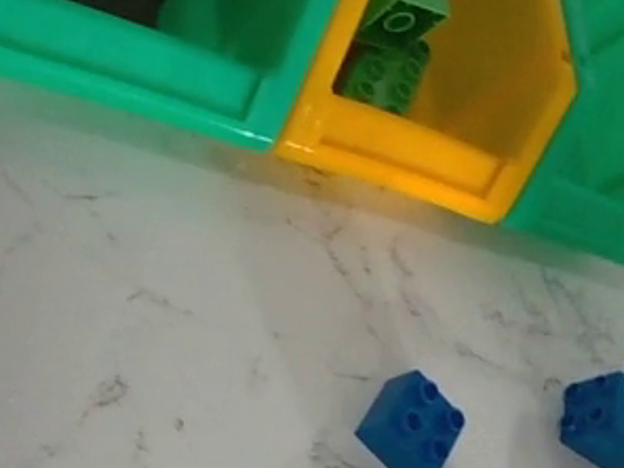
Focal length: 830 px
Planning a pinch grasp on the blue lego @ (410, 429): how wide is it? Answer in cm. A rough figure will do. 4cm
Need depth of the blue lego @ (410, 429) from the camera. Answer in cm. A rough figure will do. 31cm
How far apart, point to point, are the blue lego @ (410, 429) and the green brick @ (410, 1)? Answer in cm. A rough figure will do. 17cm
Give me the range from the camera to the green brick @ (410, 1). Answer in cm. A rough figure will do. 34cm
